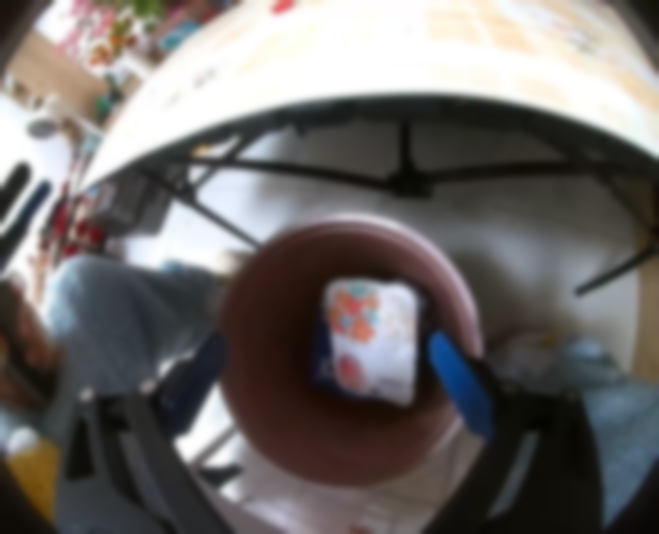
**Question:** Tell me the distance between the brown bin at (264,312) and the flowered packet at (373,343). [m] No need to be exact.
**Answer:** They're about 0.14 m apart.

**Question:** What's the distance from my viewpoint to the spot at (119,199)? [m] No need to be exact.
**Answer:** About 0.75 m.

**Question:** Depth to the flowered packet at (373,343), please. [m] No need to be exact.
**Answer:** Somewhere near 0.28 m.

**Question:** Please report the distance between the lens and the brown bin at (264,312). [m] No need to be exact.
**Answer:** Around 0.30 m.

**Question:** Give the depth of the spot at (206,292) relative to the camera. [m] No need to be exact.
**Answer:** About 0.41 m.

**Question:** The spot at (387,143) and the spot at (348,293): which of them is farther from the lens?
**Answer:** The spot at (387,143) is the farther one.

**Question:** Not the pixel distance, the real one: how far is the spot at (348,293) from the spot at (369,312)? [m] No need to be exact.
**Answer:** Approximately 0.03 m.

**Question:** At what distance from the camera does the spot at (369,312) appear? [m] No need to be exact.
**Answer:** 0.28 m from the camera.

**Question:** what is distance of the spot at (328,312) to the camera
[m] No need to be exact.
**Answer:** Somewhere near 0.30 m.

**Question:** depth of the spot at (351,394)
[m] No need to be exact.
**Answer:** About 0.31 m from the camera.

